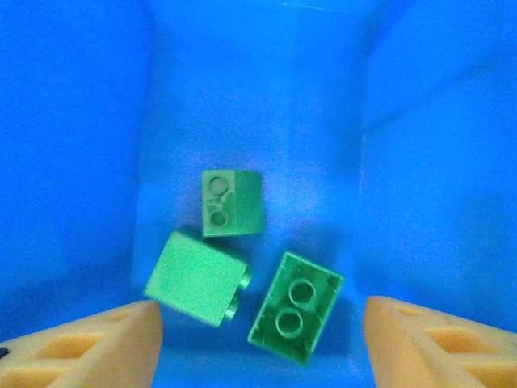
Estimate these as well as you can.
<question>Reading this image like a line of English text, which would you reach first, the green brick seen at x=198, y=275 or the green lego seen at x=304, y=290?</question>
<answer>The green brick</answer>
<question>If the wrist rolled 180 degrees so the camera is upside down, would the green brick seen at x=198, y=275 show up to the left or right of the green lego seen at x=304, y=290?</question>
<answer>Right</answer>
